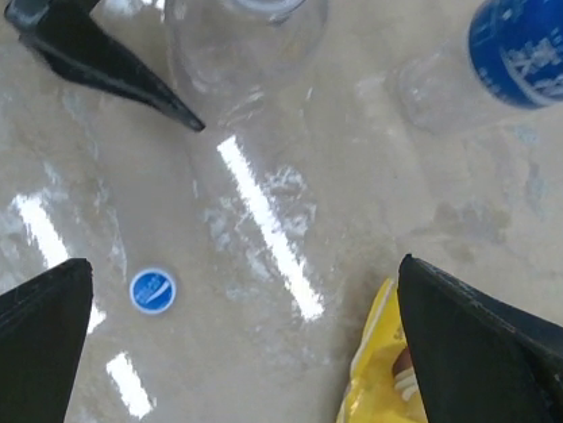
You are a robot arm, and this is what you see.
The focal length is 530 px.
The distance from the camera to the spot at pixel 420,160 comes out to 0.375 m.
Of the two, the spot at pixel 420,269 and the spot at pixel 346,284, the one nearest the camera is the spot at pixel 420,269.
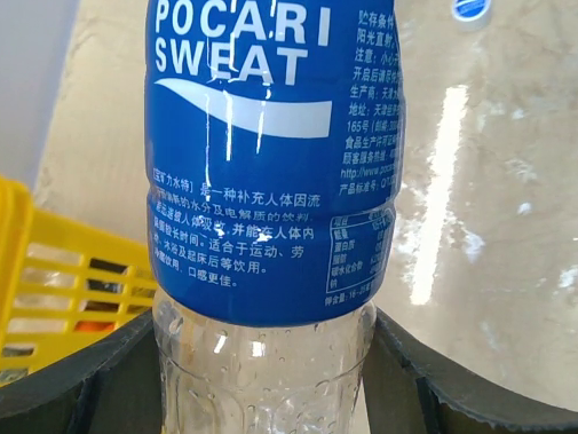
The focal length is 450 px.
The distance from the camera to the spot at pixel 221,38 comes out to 0.079 m.
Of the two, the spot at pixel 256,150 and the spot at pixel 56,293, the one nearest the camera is the spot at pixel 256,150.
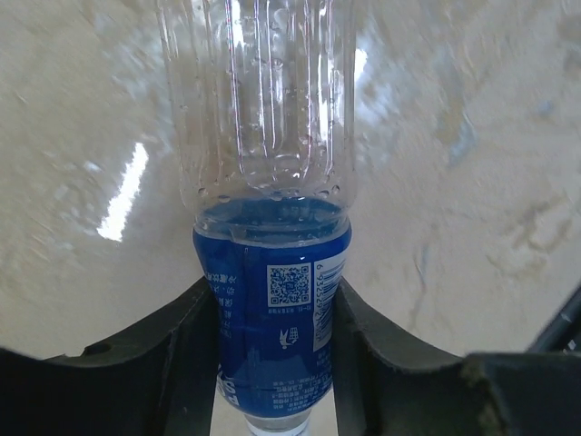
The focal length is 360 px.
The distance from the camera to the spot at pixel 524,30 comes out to 0.163 m.
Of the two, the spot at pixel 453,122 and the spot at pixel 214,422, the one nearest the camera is the spot at pixel 453,122.
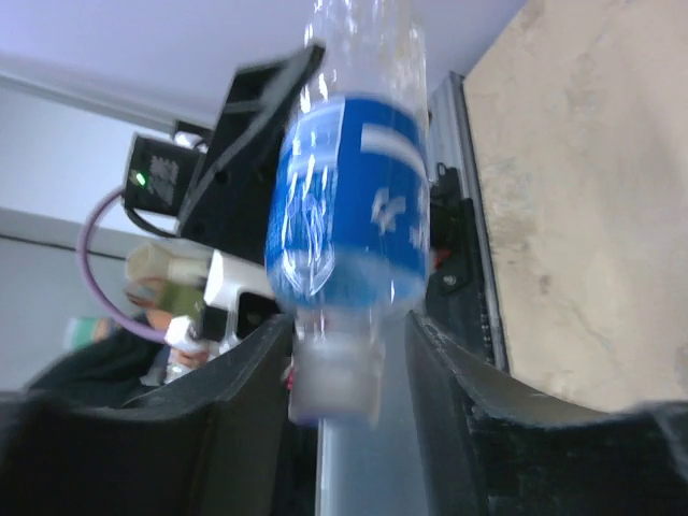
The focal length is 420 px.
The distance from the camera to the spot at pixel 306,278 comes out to 0.144 m.
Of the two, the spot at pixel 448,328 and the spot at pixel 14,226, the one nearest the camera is the spot at pixel 448,328.
